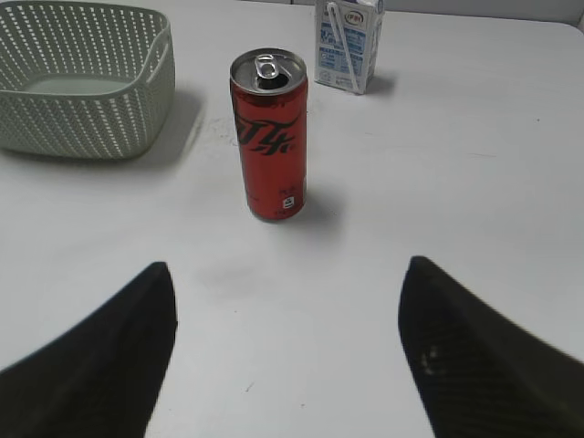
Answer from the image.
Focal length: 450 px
Question: What is the depth of the cola relative to the carton seen at x=348, y=44, as seen from the camera: closer or farther?
Answer: Closer.

Question: In this photo, is the gripper on the left or the right side of the carton seen at x=348, y=44?
Answer: Left.

Question: In the image, to move the carton seen at x=348, y=44 to the cola, is the direction down or up?
Answer: Down.

Question: What's the sideways direction that gets the gripper clear of the cola?
Answer: Right.

